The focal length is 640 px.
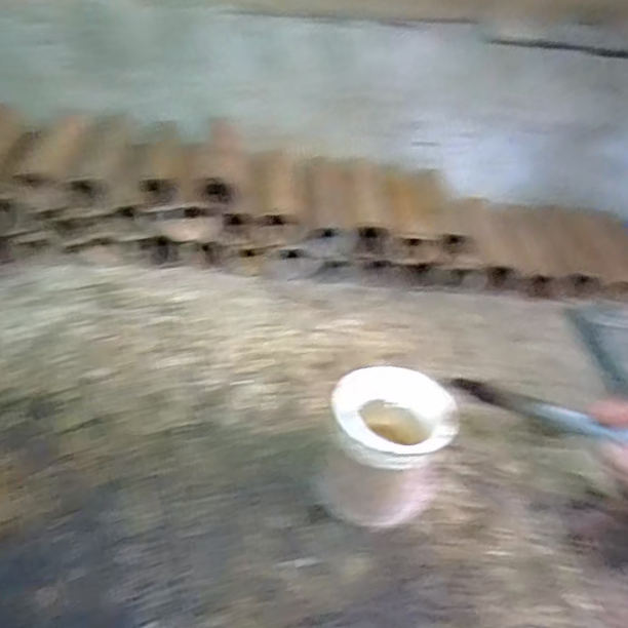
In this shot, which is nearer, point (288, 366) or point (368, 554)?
point (368, 554)

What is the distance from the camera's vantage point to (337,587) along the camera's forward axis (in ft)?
1.80

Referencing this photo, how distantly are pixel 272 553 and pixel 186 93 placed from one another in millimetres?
631

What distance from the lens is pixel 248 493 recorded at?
615mm

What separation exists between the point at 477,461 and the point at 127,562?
356mm

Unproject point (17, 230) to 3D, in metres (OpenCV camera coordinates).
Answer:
(-0.370, -0.105, 0.796)

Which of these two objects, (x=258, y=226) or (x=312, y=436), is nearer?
(x=312, y=436)

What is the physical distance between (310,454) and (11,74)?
2.032ft

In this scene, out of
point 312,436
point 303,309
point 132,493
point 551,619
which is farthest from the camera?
point 303,309

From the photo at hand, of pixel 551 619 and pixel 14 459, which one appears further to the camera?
pixel 14 459

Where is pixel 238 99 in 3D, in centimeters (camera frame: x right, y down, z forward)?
(-10.6, -30.3, 89.9)

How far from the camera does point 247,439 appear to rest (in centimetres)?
65.9

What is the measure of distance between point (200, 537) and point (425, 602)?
0.21 m

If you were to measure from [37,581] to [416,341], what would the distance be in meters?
0.49

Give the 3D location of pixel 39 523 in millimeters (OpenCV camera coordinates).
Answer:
(-247, 189, 572)

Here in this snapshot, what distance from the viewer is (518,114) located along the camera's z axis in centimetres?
90.7

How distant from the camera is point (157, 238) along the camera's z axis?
2.701 ft

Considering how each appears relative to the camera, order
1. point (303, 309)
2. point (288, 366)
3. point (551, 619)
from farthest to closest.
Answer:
point (303, 309)
point (288, 366)
point (551, 619)

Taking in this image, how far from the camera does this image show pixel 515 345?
81.7 centimetres

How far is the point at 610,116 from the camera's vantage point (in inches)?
35.42

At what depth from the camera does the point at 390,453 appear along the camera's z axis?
52.6 centimetres

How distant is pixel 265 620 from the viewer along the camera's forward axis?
52.8 centimetres

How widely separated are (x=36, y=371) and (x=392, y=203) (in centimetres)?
48.9
